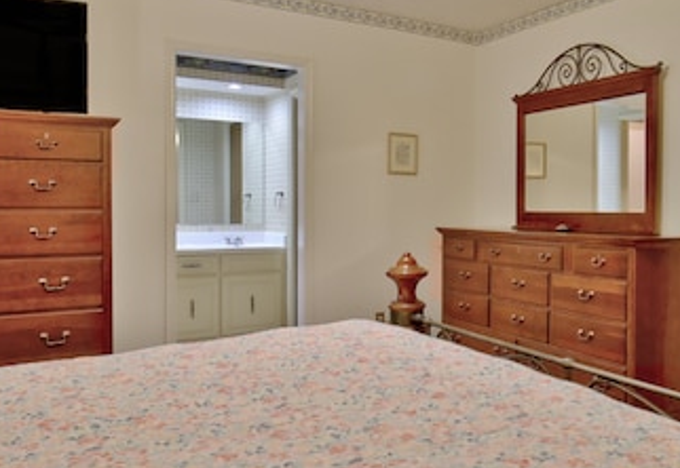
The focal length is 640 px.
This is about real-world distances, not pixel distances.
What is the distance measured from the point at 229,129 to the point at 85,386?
4.20 meters

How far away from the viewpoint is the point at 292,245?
461cm

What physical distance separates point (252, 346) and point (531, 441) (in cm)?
99

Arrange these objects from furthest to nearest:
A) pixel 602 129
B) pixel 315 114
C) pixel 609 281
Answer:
pixel 315 114
pixel 602 129
pixel 609 281

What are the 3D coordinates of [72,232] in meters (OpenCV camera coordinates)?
(-1.16, -0.01, 3.11)

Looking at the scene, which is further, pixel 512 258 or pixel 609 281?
pixel 512 258

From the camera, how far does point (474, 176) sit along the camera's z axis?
473cm

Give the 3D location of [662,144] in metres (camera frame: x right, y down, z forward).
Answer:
(1.74, -0.49, 3.22)

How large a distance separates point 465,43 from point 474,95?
395mm

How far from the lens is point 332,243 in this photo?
4285mm

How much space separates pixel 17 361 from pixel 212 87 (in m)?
2.97

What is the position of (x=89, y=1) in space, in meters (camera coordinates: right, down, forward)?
(-1.30, -1.25, 3.65)

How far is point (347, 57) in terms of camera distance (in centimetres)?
428

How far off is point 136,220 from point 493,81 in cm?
256

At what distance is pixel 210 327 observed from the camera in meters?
5.05

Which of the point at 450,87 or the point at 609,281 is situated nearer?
the point at 609,281

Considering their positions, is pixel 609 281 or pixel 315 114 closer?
pixel 609 281

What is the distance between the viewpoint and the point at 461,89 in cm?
468

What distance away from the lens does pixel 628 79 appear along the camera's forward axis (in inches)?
132

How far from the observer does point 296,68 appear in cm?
417

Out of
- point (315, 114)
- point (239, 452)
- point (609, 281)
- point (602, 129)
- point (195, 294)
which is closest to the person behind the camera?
point (239, 452)

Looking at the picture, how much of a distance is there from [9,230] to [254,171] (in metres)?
2.73

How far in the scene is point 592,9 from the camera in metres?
3.66
